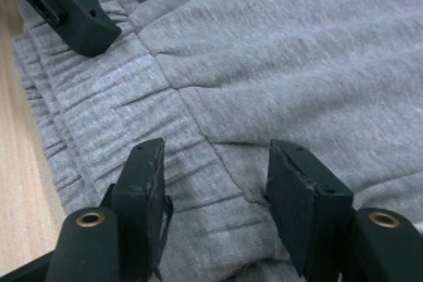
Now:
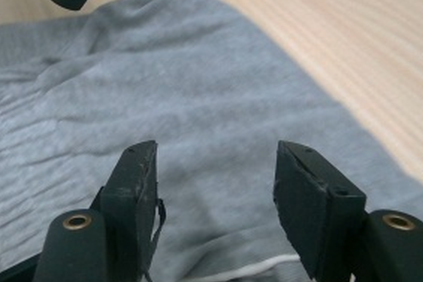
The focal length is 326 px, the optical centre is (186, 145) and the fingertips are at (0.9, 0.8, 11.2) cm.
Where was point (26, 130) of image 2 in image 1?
[120, 70]
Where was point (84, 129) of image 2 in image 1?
[187, 59]
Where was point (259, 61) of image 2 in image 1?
out of view
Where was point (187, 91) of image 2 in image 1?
[304, 18]
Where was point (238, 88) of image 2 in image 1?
[368, 13]
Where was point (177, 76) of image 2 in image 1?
[288, 3]
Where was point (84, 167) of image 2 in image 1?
[194, 103]
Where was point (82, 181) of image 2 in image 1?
[194, 120]
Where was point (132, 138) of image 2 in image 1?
[249, 65]
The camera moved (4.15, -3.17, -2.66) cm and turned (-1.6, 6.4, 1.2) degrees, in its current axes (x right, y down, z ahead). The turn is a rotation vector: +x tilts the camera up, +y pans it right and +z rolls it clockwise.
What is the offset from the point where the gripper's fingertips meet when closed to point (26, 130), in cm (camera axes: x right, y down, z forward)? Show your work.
In image 1: (120, 70)
Lens distortion: small
With the camera's turn undone = (120, 70) rotated by (1.6, -6.4, -1.2) degrees = (79, 60)
Disparity in y = 60 - 130 = -70 px
Pixels from centre = 60 - 145 = -85 px
Depth = (focal length × move down - pixels from centre × move ahead) / disparity = (326 × (-3.17) - (-85) × (-2.66)) / (-70) = (-1033.42 - 226.1) / (-70) = -1259.52 / (-70) = 18.0 cm
Right of the camera ≈ -9.0 cm
Down from the camera ≈ -0.8 cm
From the fingertips = (right, down, depth) - fingertips = (-9.0, -0.8, 18.0) - (0.9, 0.8, 11.2) = (-9.9, -1.6, 6.8) cm
Between the fingers? no
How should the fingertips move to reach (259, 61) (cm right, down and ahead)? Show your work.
In image 1: out of view, so can't triangulate
Depth ≈ 20.0 cm
Right of the camera = (x - centre x) × depth / focal length = (259 - 186) × 20.0 / 326 = 4.5 cm
Down from the camera = (y - centre y) × depth / focal length = (61 - 145) × 20.0 / 326 = -5.2 cm
From the fingertips = (right, down, depth) - fingertips = (4.5, -5.2, 20.0) - (0.9, 0.8, 11.2) = (3.6, -6.0, 8.8) cm
Between the fingers? no
